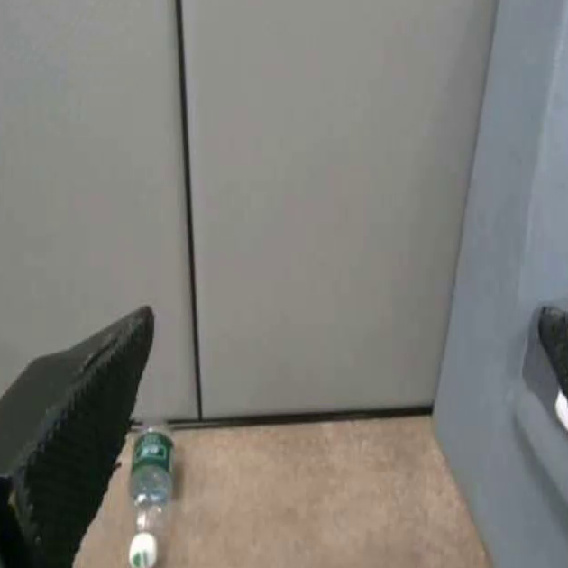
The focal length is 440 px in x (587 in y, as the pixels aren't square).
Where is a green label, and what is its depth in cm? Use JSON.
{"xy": [153, 448], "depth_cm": 61.5}
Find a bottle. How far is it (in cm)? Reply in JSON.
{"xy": [151, 481], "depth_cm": 58.7}
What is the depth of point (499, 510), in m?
0.532
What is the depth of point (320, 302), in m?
0.671
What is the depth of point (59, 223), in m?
0.583
